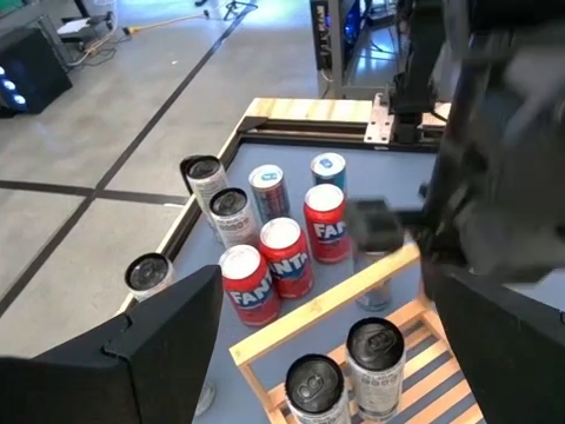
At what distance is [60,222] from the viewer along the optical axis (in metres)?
2.040

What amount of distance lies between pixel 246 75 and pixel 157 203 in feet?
4.635

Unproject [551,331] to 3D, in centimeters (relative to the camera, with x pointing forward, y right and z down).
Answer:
(6.5, 4.7, 2.1)

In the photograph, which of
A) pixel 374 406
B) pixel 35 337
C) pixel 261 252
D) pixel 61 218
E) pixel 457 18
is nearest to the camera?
pixel 457 18

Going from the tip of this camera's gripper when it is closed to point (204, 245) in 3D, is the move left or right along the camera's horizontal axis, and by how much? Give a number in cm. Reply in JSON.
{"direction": "left", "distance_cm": 15.4}

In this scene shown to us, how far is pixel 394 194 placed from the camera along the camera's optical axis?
699mm

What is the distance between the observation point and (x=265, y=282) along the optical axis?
501mm

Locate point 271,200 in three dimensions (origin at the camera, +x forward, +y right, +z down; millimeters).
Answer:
(594, -17, -17)

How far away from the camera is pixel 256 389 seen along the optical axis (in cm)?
39.6

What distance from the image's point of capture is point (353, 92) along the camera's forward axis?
7.746 ft

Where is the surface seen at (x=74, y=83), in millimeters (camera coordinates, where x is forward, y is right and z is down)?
(3345, -1805, -1121)

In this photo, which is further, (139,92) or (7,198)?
(139,92)

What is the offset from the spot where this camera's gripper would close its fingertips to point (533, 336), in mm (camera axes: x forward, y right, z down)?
(-43, 32, 2)

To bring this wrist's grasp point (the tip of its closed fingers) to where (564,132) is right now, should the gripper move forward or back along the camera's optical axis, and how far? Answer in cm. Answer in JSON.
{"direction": "forward", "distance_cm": 6.0}

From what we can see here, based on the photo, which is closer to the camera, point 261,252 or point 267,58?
point 261,252

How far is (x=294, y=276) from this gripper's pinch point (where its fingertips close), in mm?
431

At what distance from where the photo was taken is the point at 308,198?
55.5cm

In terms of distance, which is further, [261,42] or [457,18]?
[261,42]

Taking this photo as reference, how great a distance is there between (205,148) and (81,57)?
2339 millimetres

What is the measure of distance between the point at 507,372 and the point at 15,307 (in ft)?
6.658

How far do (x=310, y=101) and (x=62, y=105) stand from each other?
2.824m

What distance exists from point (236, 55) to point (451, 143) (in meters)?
3.261

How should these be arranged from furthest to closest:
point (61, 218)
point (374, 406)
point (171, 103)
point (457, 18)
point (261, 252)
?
point (171, 103) → point (61, 218) → point (261, 252) → point (374, 406) → point (457, 18)

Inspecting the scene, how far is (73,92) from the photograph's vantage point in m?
3.211

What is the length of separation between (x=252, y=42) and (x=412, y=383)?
3375 mm

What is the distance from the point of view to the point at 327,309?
371mm

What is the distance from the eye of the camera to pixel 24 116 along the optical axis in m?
3.039
